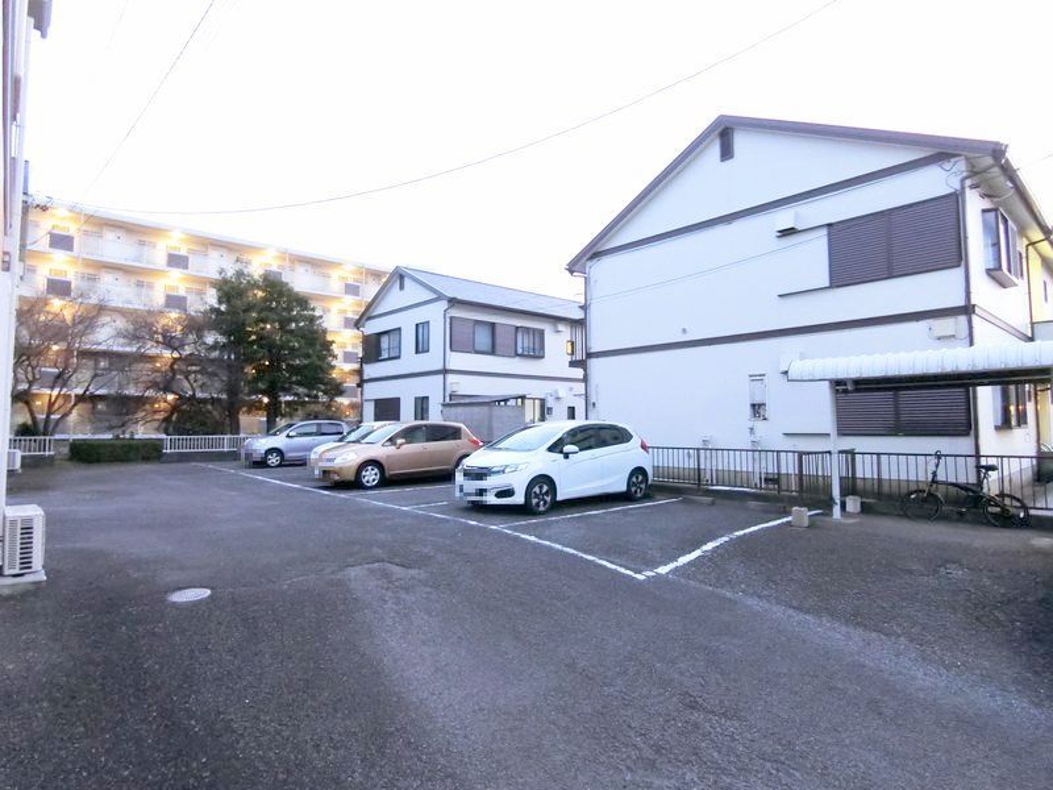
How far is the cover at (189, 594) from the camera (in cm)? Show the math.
Endpoints: (167, 598), (211, 592)
Actual span ≈ 38.9 cm
Apparent span = sqrt((211 - 167)^2 + (598 - 592)^2) = 44 px
Focal length ≈ 580 px
Distance from the camera = focal length * actual span / apparent span = 580 * 38.9 / 44 = 512.8 cm
